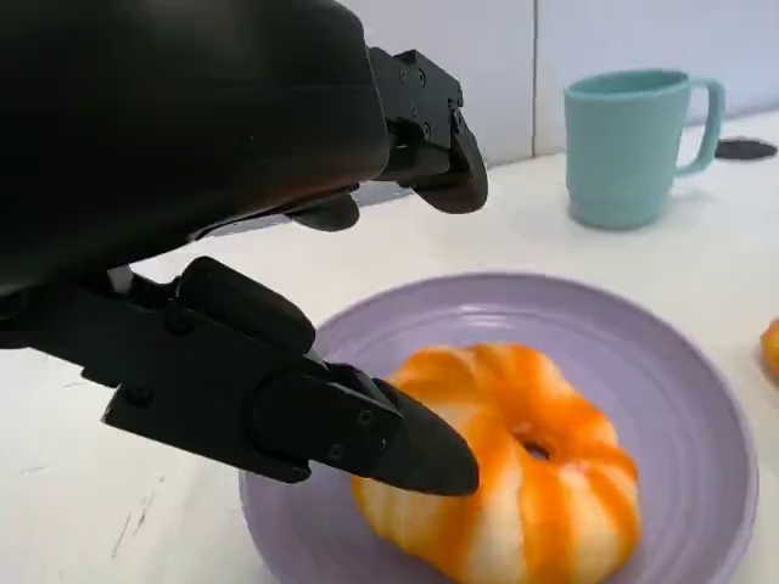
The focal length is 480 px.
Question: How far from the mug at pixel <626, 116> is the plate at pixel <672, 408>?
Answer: 0.196 m

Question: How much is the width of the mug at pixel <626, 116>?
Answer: 0.105 m

